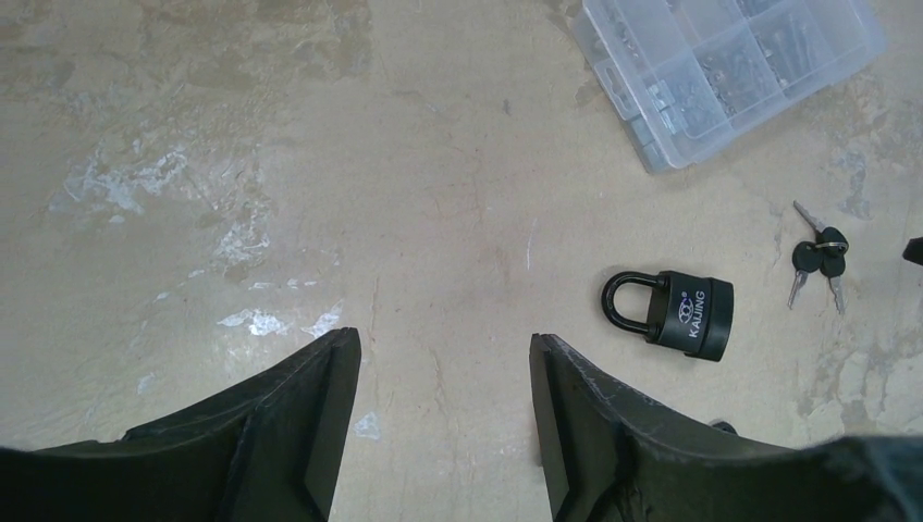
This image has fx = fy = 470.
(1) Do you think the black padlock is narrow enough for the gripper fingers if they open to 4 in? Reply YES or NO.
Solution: YES
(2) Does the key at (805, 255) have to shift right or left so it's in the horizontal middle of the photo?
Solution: left
